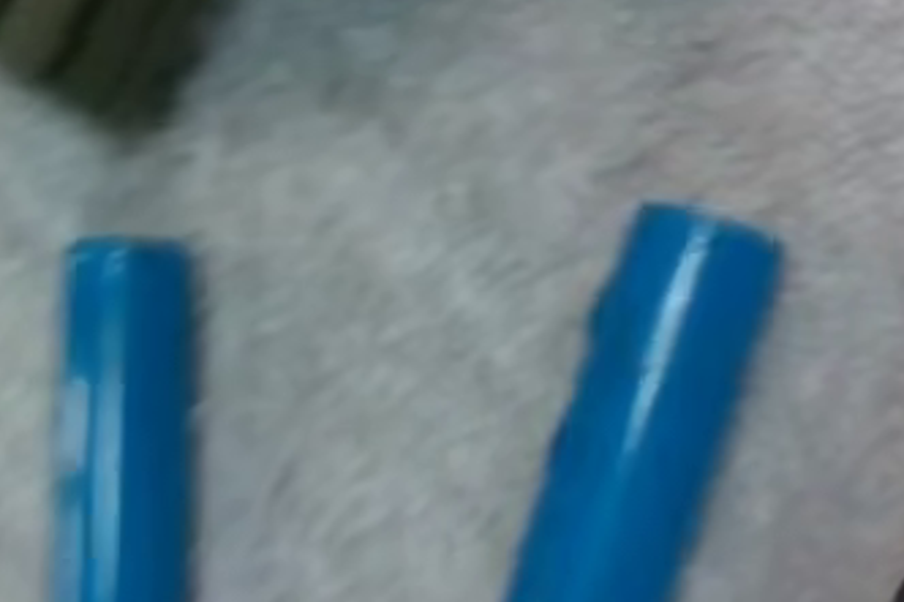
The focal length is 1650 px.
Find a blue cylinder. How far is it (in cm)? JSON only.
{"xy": [676, 325], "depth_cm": 18.8}
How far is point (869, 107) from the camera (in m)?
0.195
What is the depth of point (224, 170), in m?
0.233
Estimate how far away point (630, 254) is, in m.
0.194
